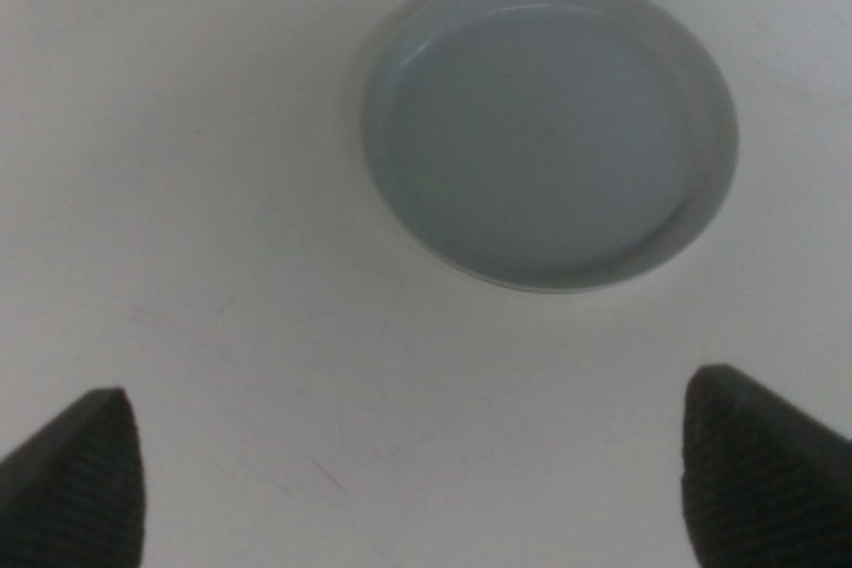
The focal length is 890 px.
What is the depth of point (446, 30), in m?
0.487
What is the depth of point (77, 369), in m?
0.414
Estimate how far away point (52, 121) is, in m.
0.477
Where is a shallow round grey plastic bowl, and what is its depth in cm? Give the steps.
Position in the image: (549, 125)
Edges: (361, 132), (736, 132)
Apparent size = 736 − 361 = 375 px
Physical size ≈ 18.1 cm
Distance = focal length × physical size / apparent size = 890 × 18.1 / 375 = 43.0 cm
